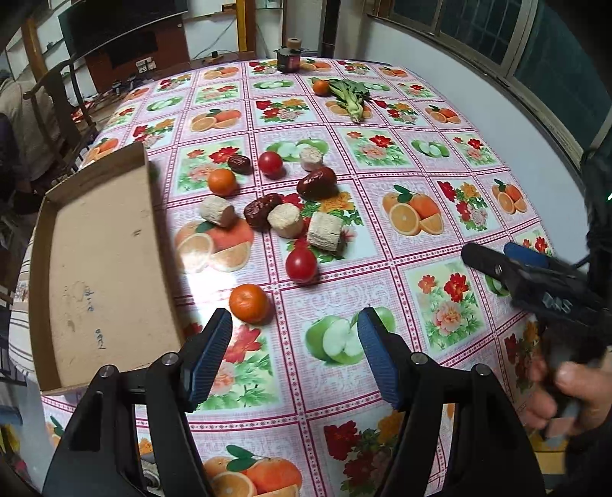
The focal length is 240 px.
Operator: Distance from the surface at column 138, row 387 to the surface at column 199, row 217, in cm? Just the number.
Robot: 21.9
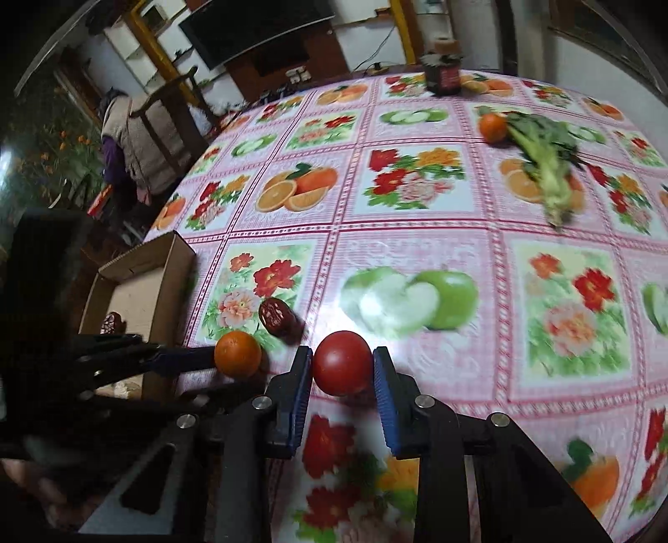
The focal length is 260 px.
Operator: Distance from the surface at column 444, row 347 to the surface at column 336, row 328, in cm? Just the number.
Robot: 6.8
